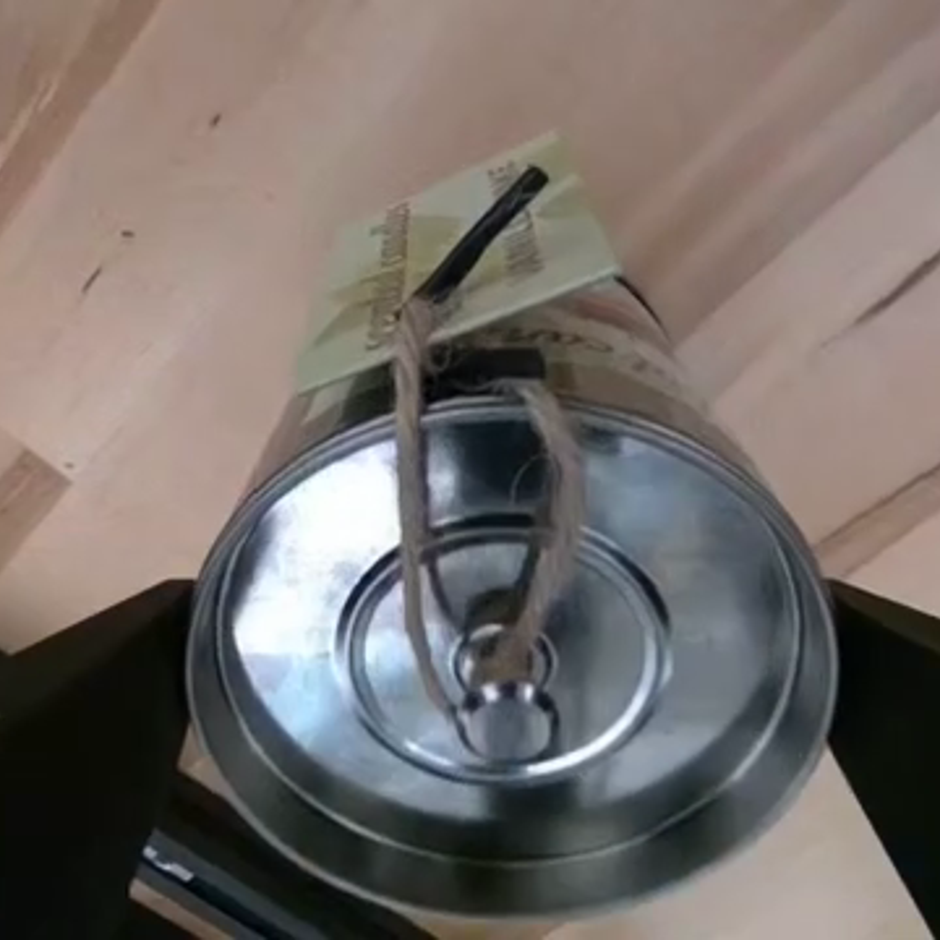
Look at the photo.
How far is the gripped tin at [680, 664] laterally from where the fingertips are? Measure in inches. Right 0.7 inches.
